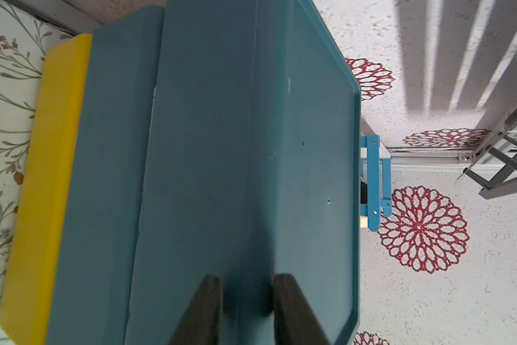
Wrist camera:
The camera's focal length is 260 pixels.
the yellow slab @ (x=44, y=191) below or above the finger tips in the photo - above
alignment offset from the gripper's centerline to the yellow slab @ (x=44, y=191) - left 5.4 inches / down 0.8 inches
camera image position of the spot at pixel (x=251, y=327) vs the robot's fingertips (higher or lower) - lower
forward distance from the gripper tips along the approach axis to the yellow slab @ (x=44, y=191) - 3.1 inches
